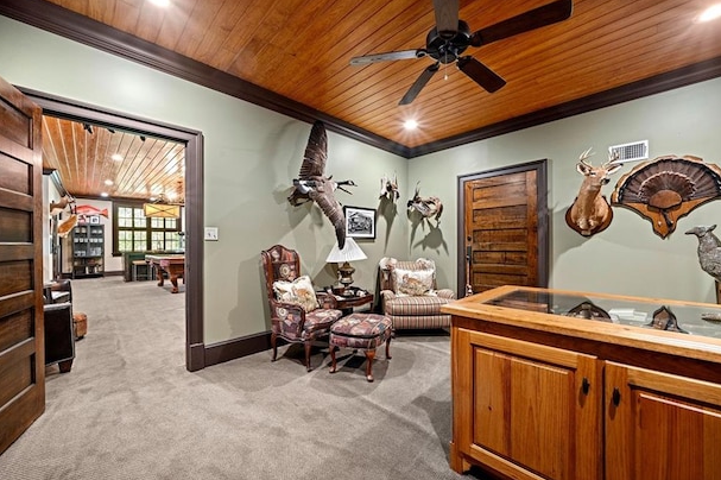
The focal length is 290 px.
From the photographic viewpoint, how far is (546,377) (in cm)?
124

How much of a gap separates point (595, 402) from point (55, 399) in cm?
337

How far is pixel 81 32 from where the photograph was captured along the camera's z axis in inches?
83.9

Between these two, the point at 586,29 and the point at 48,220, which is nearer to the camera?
the point at 586,29

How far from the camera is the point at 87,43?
218 cm

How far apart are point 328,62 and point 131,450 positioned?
3205mm

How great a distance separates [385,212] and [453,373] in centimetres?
355

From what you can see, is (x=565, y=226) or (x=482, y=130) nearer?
(x=565, y=226)

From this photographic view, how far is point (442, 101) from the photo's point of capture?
3.48 m

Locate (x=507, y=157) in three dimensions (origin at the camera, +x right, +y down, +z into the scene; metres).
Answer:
(2.04, -1.15, 4.11)

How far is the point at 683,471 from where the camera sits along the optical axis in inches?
39.5

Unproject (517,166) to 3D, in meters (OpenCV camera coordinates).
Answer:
(2.11, -0.99, 4.00)

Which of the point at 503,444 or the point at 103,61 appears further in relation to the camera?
the point at 103,61

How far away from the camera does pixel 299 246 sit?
3.66m

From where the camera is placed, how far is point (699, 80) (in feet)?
9.36

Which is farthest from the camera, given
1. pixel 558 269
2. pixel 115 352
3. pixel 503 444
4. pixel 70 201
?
pixel 70 201

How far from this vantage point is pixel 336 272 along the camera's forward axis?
408 centimetres

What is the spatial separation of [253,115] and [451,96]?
2248 millimetres

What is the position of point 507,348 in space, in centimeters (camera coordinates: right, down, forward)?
(66, 49, 133)

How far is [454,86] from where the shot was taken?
10.3ft

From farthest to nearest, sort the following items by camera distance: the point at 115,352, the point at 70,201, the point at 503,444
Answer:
the point at 70,201, the point at 115,352, the point at 503,444

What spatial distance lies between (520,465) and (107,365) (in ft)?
11.4

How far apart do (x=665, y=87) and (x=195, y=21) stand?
4.38 m
